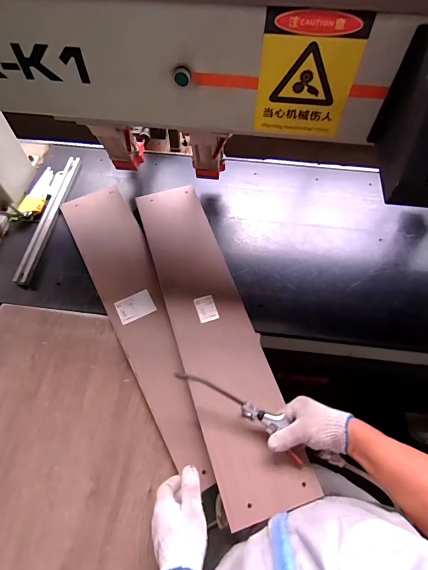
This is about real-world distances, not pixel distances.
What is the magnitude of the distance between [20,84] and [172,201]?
0.38 metres

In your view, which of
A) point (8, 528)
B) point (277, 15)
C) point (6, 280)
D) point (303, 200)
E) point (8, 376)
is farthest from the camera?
point (303, 200)

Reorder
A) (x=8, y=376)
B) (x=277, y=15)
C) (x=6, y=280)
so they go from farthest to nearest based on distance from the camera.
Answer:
(x=6, y=280) → (x=8, y=376) → (x=277, y=15)

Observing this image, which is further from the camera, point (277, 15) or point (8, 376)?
point (8, 376)

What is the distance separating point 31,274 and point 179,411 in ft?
1.54

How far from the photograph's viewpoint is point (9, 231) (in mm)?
871

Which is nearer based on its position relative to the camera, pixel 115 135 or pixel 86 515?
pixel 86 515

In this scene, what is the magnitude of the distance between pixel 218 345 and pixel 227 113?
17.36 inches

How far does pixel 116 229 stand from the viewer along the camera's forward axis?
0.84 meters

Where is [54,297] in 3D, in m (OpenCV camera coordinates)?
(-0.364, 0.028, 0.775)

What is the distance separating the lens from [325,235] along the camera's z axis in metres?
0.86

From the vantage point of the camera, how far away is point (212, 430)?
1.931 ft

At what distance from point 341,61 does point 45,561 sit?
898 mm

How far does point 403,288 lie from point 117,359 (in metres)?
0.68

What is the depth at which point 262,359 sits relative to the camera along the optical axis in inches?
25.89

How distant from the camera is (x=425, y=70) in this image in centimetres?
45.5

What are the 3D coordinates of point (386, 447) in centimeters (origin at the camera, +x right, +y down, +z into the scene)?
(24.3, 22.9, 48.0)

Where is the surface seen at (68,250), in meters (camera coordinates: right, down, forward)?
(-0.351, -0.083, 0.821)

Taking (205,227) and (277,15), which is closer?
(277,15)

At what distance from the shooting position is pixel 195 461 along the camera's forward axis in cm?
59.9

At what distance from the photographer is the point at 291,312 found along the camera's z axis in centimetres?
78.0

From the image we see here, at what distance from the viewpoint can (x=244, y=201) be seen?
0.93 meters

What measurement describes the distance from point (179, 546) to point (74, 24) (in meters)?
0.76
